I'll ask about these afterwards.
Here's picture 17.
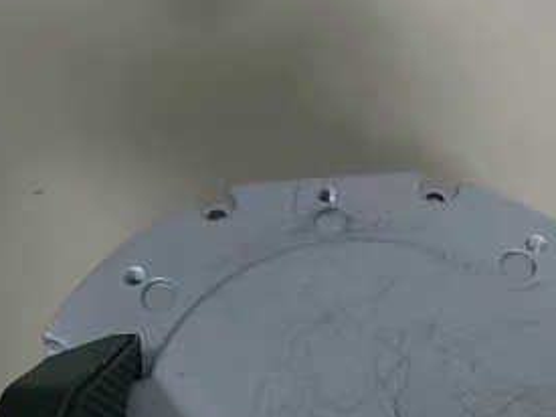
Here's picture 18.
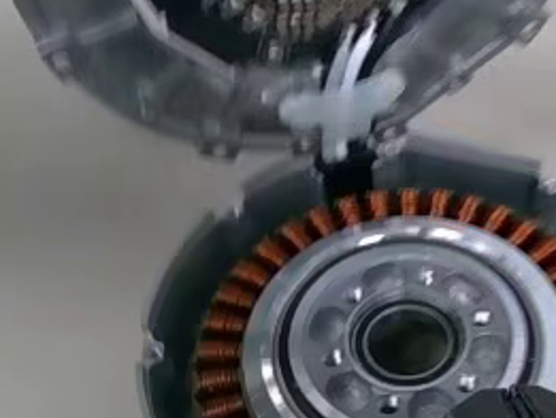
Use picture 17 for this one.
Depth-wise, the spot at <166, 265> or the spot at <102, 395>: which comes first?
The spot at <102, 395>
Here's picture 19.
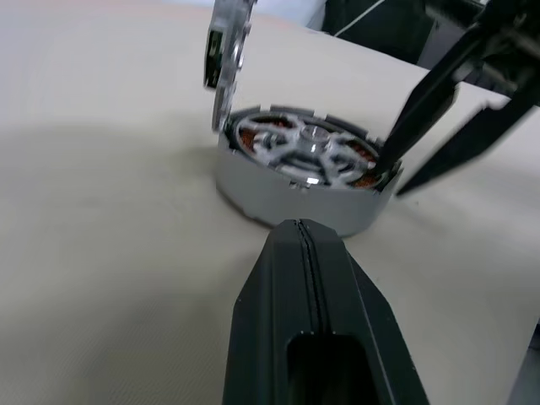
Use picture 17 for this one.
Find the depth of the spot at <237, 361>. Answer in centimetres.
Around 9.4 cm
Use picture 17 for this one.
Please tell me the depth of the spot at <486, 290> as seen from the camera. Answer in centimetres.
Around 9.9 cm
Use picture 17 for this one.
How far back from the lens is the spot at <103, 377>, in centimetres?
Around 8.3 cm
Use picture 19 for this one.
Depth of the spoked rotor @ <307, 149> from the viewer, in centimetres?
Around 16.3 cm
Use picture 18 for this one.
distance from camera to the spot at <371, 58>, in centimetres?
Around 16.1 cm
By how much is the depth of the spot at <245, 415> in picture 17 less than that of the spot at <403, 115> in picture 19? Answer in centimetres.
6.2 cm
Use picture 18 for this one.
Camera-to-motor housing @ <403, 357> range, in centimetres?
Around 15.2 cm
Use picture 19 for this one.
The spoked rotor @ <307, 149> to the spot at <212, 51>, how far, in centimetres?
Around 6.2 cm
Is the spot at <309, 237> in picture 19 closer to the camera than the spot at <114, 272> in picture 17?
Yes
